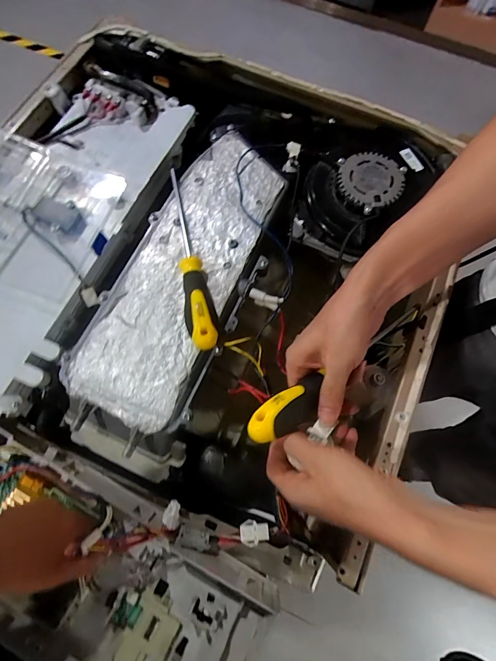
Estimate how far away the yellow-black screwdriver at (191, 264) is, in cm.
37.9
